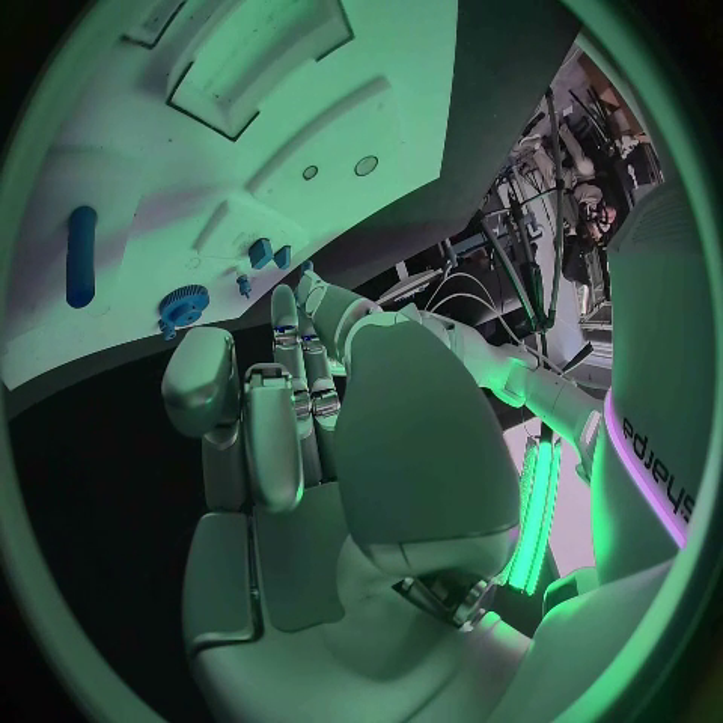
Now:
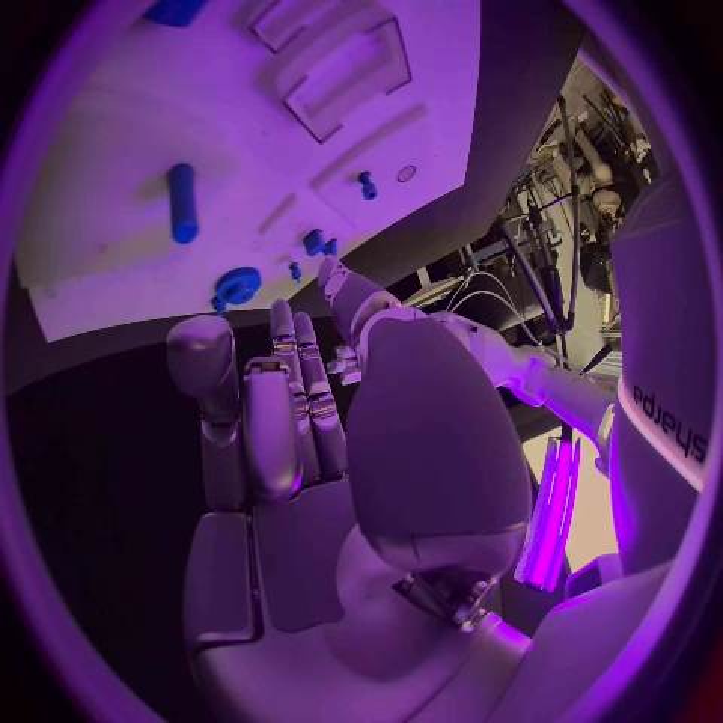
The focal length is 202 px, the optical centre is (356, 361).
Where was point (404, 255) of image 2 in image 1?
[375, 253]
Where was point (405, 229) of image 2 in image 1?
[374, 228]
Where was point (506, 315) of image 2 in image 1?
[485, 311]
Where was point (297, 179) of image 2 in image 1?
[225, 186]
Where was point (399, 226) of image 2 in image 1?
[366, 225]
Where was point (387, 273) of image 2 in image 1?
[357, 273]
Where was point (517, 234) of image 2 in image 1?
[497, 227]
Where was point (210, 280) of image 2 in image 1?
[151, 305]
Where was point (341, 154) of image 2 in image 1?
[276, 147]
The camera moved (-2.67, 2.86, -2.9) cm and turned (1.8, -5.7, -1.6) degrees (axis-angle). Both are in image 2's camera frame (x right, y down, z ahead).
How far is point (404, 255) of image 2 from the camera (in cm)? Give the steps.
Same point in image 1: (375, 253)
Lens distortion: too large to triangulate
Estimated depth ~ 46.8 cm
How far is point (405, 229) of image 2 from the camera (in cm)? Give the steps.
Same point in image 1: (374, 228)
Lens distortion: too large to triangulate
Estimated depth ~ 33.5 cm
